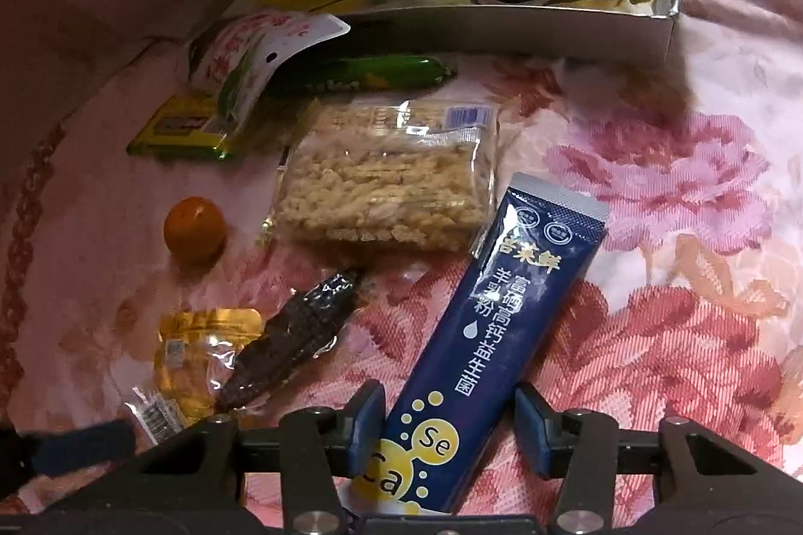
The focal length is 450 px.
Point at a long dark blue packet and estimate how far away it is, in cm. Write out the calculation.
Position in the image: (504, 346)
Edge pixels: (438, 322), (526, 368)
Size in pixels = √((526 − 438)² + (368 − 322)²) = 99 px
Real size ≈ 3.1 cm
Depth = focal length × real size / size in pixels = 450 × 3.1 / 99 = 14.1 cm
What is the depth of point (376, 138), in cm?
19.3
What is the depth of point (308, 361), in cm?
17.4
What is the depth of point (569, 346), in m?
0.17
